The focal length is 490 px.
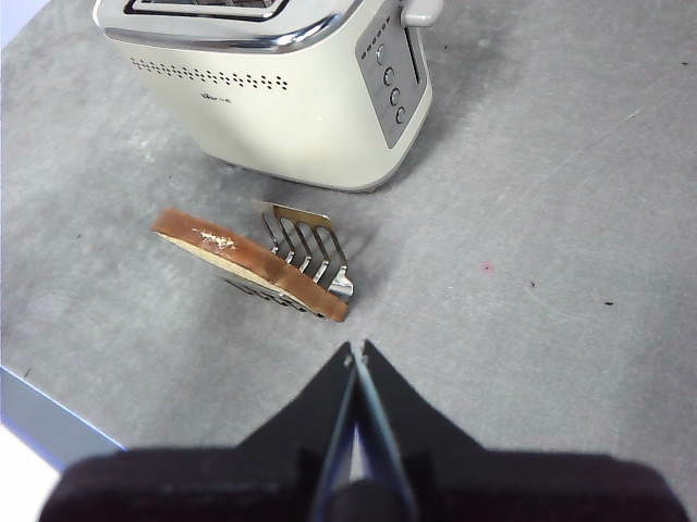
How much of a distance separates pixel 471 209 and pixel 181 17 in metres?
0.274

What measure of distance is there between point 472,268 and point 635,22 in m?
0.302

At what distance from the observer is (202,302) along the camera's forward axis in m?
0.461

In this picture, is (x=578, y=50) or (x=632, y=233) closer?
(x=632, y=233)

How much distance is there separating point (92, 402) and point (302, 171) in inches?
11.09

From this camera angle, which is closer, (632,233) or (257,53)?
(257,53)

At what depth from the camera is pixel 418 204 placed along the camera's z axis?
44.4 cm

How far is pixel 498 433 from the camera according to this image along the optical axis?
0.334m

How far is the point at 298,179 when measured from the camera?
0.474m

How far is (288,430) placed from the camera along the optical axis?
8.4 cm

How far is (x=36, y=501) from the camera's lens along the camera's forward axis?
0.414m

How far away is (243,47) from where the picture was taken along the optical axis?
0.338m

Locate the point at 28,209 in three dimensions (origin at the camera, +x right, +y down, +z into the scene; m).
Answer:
(-0.406, -0.062, 0.610)

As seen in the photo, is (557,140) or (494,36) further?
(494,36)

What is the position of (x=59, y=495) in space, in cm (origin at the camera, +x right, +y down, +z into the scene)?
(-3.2, 2.5, 5.3)

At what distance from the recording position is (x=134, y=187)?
22.49 inches

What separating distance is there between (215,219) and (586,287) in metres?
0.354

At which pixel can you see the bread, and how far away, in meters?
(245,262), 0.301 meters

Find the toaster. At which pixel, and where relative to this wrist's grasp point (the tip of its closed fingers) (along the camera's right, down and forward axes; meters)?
(284, 98), offset (-0.055, -0.149, 0.242)
